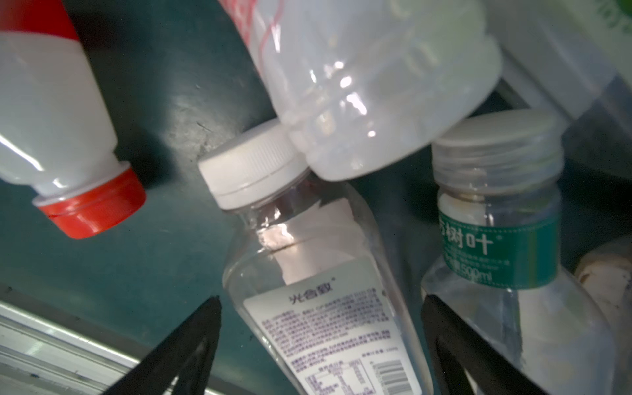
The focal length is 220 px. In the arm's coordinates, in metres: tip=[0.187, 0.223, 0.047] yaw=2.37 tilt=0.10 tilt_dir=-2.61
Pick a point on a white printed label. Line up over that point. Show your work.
White printed label: pixel (326, 321)
Going straight down, the gripper lands at: (315, 308)
Offset right in the image ≈ 0.004 m
Offset up in the image ≈ 0.000 m
Image right, in the arm's axes = (cos(yaw), sin(yaw)) = (cos(2.37), sin(2.37)) = (-0.717, 0.697)
Image up, in the arm's axes = (-sin(yaw), cos(yaw)) = (-0.697, -0.717)
Move = offset right · image right + offset up · image up = 0.004 · (-0.717, 0.697) + 0.000 · (-0.697, -0.717) = (-0.003, 0.003) m
Target = tip + move = (0.187, 0.223) + (-0.003, 0.003) = (0.184, 0.226) m
Distance to move = √((-0.003)² + 0.003²) = 0.004 m
Already lined up (within 0.02 m)? 0.004 < 0.02, so yes
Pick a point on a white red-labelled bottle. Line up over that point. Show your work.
White red-labelled bottle: pixel (58, 137)
Going straight down, the gripper lands at: (315, 308)
Offset right in the image ≈ -0.085 m
Offset up in the image ≈ 0.067 m
Image right, in the arm's axes = (cos(yaw), sin(yaw)) = (cos(2.37), sin(2.37)) = (-0.717, 0.697)
Image up, in the arm's axes = (-sin(yaw), cos(yaw)) = (-0.697, -0.717)
Move = offset right · image right + offset up · image up = -0.085 · (-0.717, 0.697) + 0.067 · (-0.697, -0.717) = (0.014, -0.107) m
Target = tip + move = (0.187, 0.223) + (0.014, -0.107) = (0.201, 0.116) m
Distance to move = √(0.014² + (-0.107)²) = 0.108 m
Already lined up (within 0.02 m)? 0.108 ≥ 0.02, so no
